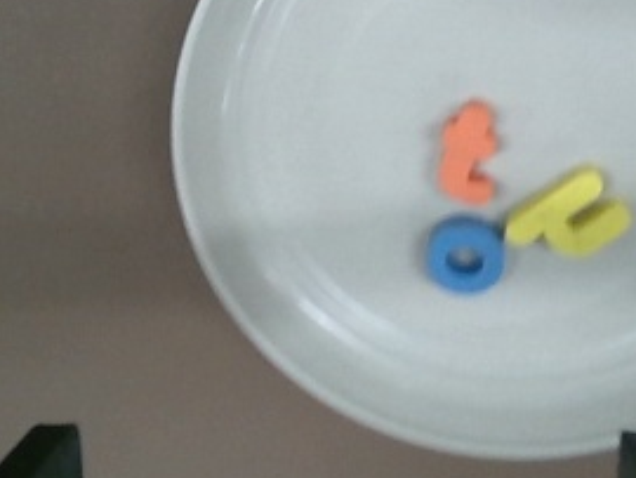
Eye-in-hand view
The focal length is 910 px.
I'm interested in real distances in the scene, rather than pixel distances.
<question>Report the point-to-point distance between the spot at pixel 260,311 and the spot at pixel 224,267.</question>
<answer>~1.9 cm.</answer>
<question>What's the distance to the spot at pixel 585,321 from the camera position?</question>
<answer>~29.2 cm.</answer>
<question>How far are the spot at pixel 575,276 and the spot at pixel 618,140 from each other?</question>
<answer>~4.8 cm.</answer>
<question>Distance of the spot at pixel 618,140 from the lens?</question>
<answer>~26.4 cm.</answer>
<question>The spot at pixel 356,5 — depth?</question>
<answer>~25.8 cm.</answer>
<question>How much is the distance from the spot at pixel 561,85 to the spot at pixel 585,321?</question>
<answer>~8.0 cm.</answer>
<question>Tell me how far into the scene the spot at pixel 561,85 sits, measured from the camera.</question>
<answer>~25.9 cm.</answer>
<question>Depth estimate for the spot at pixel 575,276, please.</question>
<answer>~28.6 cm.</answer>
